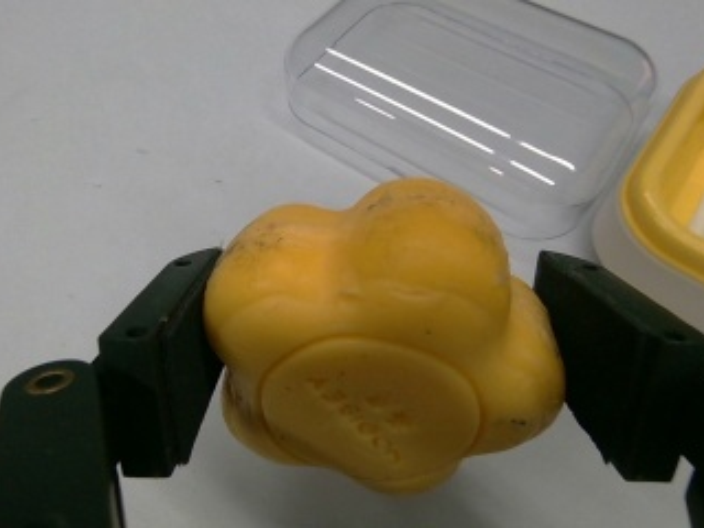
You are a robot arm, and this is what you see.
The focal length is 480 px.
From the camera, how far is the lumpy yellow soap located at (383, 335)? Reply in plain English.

The camera is separated from the lumpy yellow soap located at (383, 335) by 6.6 centimeters.

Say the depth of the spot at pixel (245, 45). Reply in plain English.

The camera is separated from the spot at pixel (245, 45) by 22.1 centimeters.

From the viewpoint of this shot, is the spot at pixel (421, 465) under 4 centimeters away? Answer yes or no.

No.

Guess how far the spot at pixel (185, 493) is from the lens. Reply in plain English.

The estimated depth of the spot at pixel (185, 493) from the camera is 13.2 centimeters.

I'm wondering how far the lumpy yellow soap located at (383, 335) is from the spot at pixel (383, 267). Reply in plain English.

Taking depth into account, the spot at pixel (383, 267) and the lumpy yellow soap located at (383, 335) are 1.0 centimeters apart.

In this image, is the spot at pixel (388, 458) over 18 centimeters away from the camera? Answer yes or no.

No.

